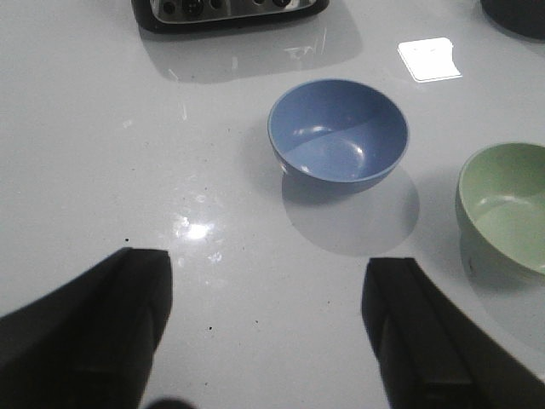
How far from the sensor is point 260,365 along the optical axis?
0.327 meters

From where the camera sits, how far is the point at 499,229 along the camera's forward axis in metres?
0.392

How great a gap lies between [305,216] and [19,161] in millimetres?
309

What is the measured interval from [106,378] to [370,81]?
0.502 metres

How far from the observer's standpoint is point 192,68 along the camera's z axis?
0.539 meters

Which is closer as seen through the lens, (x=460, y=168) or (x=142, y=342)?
(x=142, y=342)

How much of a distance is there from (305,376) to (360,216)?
6.11 inches

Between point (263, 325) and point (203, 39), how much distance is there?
0.400 metres

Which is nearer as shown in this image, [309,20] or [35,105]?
[35,105]

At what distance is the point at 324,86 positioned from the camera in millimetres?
445

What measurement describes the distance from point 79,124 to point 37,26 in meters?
0.222

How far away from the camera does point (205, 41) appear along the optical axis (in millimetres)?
572

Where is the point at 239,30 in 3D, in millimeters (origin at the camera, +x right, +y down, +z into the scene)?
(-47, -217, 587)

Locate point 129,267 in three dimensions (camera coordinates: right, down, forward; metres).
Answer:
(-0.035, 0.020, 0.102)

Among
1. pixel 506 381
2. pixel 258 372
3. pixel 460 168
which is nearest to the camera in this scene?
pixel 506 381

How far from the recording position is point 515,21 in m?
0.563

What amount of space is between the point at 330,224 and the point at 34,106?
0.374 metres

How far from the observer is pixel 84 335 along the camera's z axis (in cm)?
8.1

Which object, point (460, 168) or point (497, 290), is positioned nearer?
point (497, 290)

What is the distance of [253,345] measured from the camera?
1.101 feet

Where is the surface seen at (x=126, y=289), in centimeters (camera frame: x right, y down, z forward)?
(-3.3, 2.3, 9.4)

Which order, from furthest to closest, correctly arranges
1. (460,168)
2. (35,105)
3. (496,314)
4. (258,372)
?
(35,105) → (460,168) → (496,314) → (258,372)

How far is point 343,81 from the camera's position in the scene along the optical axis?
1.453ft
